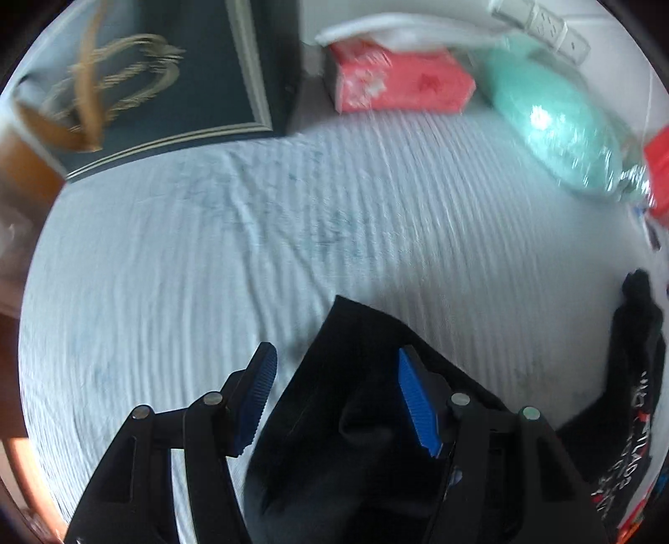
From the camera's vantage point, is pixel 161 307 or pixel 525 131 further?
pixel 525 131

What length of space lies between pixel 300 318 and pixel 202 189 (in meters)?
0.107

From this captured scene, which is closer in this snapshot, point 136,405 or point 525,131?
point 136,405

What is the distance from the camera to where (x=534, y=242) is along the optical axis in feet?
0.466

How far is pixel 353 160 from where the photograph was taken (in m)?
0.153

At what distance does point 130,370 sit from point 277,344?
3.87 inches

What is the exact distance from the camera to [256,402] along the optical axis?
3.37 inches

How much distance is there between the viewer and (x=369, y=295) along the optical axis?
0.129m

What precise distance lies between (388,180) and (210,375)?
0.500 ft

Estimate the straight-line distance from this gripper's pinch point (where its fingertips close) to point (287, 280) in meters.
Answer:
0.043

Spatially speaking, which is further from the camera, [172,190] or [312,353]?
[172,190]

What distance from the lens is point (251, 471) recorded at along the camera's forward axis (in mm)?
101

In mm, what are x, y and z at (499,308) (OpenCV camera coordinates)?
(97, 15, 129)

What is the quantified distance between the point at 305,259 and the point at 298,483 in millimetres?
118

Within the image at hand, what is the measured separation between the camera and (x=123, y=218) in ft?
0.460

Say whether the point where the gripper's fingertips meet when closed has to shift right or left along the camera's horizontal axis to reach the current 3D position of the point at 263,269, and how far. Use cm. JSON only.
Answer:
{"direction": "left", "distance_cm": 3.7}

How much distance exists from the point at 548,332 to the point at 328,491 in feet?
0.541

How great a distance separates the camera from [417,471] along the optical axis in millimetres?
101

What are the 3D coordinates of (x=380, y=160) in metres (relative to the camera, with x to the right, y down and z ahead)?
(0.030, -0.080, 0.154)

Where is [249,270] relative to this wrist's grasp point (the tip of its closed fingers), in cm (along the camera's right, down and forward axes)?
(-4.4, -4.1, 0.1)

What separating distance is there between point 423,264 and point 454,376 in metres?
0.062

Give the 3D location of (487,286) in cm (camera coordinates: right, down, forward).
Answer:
(9.0, 0.2, 13.2)

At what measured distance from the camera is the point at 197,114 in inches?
4.98

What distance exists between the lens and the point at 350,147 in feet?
0.513

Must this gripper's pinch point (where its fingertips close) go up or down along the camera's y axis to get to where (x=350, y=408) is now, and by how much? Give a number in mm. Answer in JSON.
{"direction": "down", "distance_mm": 25}
